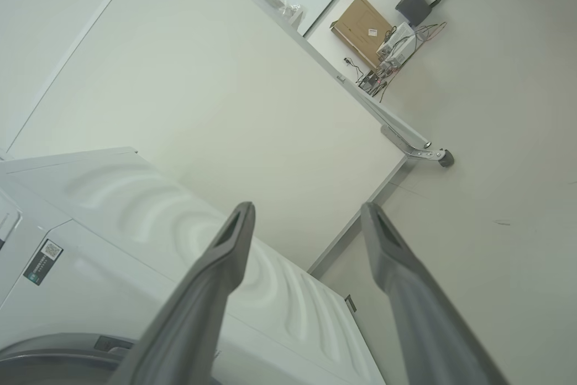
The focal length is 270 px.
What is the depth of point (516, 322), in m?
0.477
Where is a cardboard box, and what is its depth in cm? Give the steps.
Pixel: (362, 26)
Opposite edges: (351, 49), (382, 16)
Apparent size = √((382 − 351)² + (49 − 16)²) = 45 px
Actual size ≈ 44.0 cm
Depth = focal length × actual size / apparent size = 270 × 44.0 / 45 = 264.0 cm
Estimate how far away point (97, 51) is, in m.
0.828
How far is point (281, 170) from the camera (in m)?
1.015
